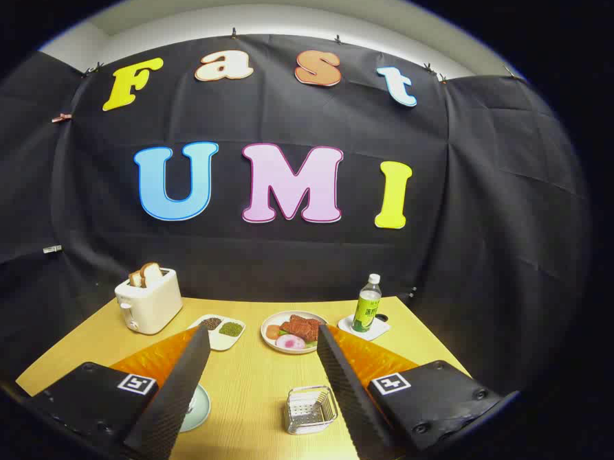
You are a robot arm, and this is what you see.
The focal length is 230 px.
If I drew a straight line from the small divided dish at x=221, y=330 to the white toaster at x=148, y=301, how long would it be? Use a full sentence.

The vector from the small divided dish at x=221, y=330 to the white toaster at x=148, y=301 has a length of 0.234m.

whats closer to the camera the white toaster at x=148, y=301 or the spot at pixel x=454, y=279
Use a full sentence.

The nearer to the camera, of the white toaster at x=148, y=301 and the spot at pixel x=454, y=279, is the white toaster at x=148, y=301.

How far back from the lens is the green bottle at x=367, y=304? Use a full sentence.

The distance from the camera to the green bottle at x=367, y=304 is 0.577m.

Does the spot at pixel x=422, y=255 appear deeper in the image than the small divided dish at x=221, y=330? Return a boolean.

true

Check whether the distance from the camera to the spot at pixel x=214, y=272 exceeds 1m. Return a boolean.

false

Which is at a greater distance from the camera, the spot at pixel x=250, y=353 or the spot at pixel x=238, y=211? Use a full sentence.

Between the spot at pixel x=238, y=211 and the spot at pixel x=250, y=353, the one that lies farther from the camera is the spot at pixel x=238, y=211.

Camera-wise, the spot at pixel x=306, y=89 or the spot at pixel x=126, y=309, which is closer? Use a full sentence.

In the comparison between the spot at pixel x=306, y=89 and the spot at pixel x=126, y=309, the closer to the camera is the spot at pixel x=126, y=309.

